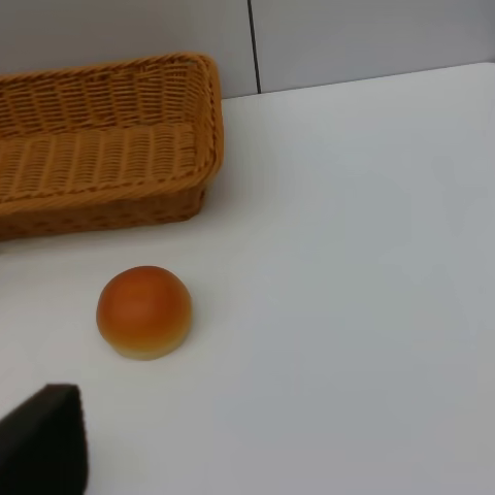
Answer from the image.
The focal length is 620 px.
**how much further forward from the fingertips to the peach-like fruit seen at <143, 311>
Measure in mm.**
Around 276mm.

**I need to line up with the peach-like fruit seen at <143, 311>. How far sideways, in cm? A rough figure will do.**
9cm left.

